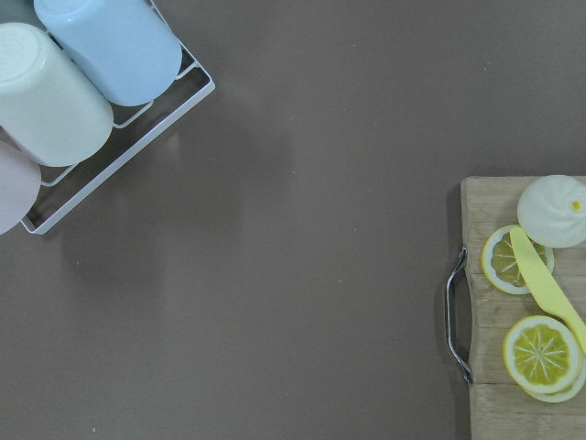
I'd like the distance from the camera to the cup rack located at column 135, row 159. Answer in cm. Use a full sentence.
The cup rack located at column 135, row 159 is at a depth of 41.5 cm.

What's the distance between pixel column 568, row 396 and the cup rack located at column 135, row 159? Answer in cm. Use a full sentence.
Going straight from pixel column 568, row 396 to the cup rack located at column 135, row 159 covers 42.5 cm.

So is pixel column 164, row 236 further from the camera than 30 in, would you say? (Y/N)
N

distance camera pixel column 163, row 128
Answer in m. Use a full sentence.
Looking through the camera, pixel column 163, row 128 is about 0.414 m away.

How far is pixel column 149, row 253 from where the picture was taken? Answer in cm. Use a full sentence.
The camera sees pixel column 149, row 253 at a depth of 40.1 cm.

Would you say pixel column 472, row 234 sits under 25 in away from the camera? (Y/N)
Y

